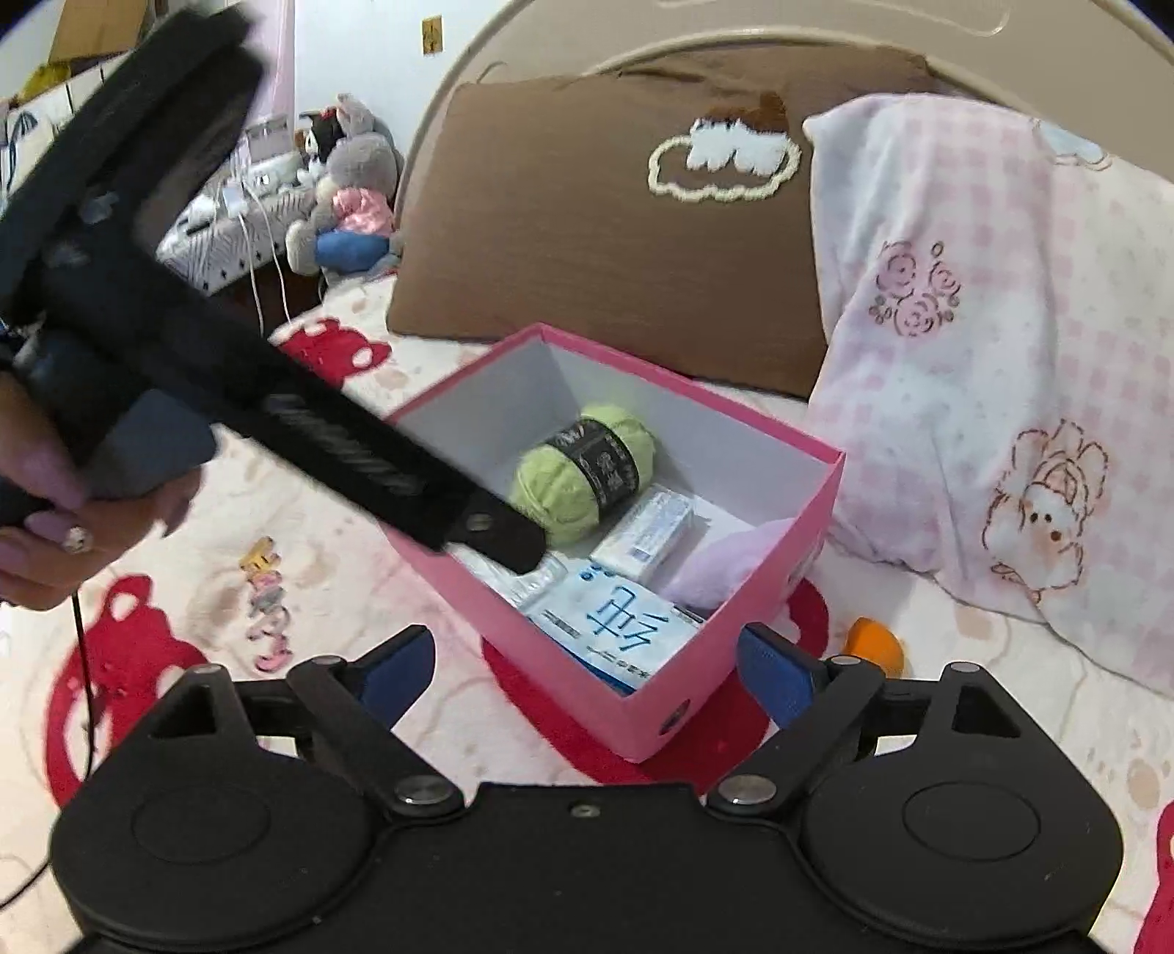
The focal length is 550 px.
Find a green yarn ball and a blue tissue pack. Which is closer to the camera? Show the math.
Green yarn ball: pixel (580, 469), depth ~ 38.4 cm
Blue tissue pack: pixel (624, 622), depth ~ 33.8 cm
Depths: 33.8 < 38.4
Closer to the camera: blue tissue pack
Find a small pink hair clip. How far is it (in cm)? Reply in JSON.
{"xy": [271, 662], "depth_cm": 36.3}
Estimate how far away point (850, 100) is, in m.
0.318
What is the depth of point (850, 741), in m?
0.069
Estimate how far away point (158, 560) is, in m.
0.440
